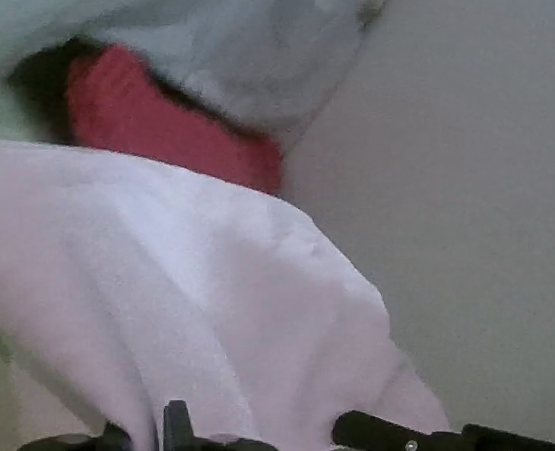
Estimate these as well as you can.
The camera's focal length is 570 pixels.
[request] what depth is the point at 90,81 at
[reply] 51.6 cm
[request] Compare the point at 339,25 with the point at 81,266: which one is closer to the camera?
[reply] the point at 81,266
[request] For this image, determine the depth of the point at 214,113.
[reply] 68.4 cm
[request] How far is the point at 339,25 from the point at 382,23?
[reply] 5.1 cm
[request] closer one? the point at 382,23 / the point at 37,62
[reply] the point at 37,62
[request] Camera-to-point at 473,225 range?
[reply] 59.8 cm
